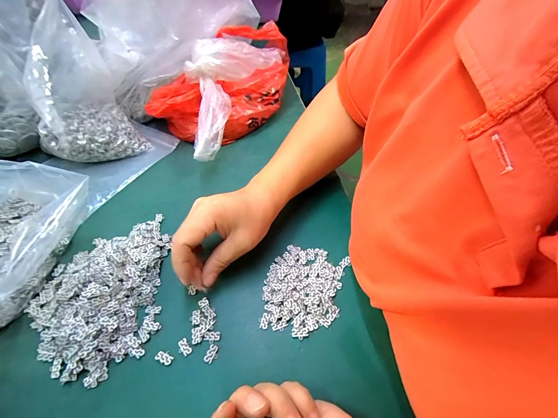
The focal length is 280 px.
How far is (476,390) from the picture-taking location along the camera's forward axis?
0.455 feet

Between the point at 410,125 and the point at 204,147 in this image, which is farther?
the point at 204,147

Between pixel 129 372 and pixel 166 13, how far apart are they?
0.455 metres

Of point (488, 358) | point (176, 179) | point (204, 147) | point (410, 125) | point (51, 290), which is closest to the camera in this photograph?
point (488, 358)

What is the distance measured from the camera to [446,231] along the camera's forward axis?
0.558 feet

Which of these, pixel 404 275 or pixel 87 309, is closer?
pixel 404 275

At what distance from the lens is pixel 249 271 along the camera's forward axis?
306 mm

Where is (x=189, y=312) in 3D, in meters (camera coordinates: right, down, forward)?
(-0.089, 0.103, 0.277)

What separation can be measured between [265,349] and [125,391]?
0.122 meters

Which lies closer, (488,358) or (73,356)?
(488,358)

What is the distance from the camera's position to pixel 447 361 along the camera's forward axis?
0.509 feet

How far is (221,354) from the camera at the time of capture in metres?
0.254

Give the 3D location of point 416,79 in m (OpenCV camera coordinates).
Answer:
(0.094, -0.089, 0.192)

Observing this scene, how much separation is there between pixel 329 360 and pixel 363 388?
0.035 m

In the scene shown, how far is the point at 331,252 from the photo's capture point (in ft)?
1.040

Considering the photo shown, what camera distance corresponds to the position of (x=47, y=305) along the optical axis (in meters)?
0.277

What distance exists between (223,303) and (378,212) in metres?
0.175

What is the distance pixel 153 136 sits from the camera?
451mm

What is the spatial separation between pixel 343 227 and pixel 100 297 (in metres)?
0.265

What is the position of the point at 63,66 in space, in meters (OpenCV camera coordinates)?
(-0.322, -0.213, 0.418)

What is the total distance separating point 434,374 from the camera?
16.2 cm

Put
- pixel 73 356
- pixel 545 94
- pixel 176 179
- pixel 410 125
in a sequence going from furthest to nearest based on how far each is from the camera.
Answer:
1. pixel 176 179
2. pixel 73 356
3. pixel 410 125
4. pixel 545 94

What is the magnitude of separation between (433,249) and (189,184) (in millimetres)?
321
